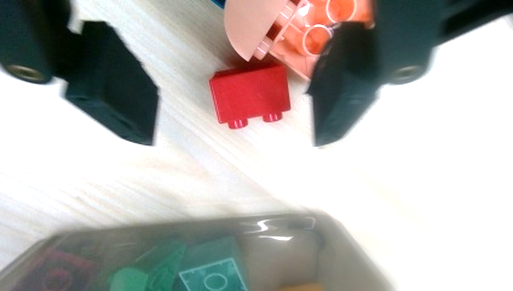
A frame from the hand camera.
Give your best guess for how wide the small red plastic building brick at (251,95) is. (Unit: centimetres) About 2.0 centimeters.
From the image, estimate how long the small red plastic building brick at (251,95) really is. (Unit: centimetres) About 3.1 centimeters.
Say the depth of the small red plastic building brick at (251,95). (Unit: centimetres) About 10.9 centimeters.
